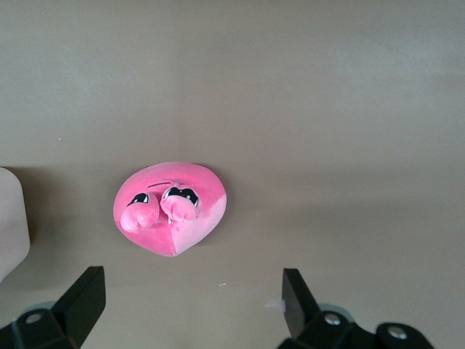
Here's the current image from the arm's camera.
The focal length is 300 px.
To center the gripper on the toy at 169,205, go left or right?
left
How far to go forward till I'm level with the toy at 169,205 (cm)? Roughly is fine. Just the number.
23
